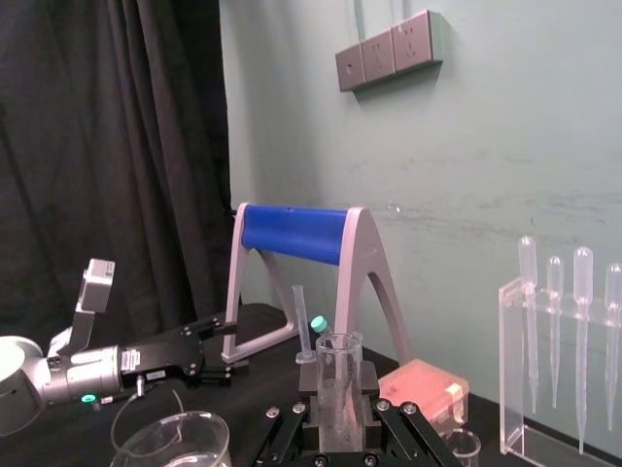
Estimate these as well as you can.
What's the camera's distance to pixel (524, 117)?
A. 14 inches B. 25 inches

B. 25 inches

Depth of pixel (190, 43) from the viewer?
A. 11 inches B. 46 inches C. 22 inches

B. 46 inches

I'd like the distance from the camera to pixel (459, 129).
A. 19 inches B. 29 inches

B. 29 inches

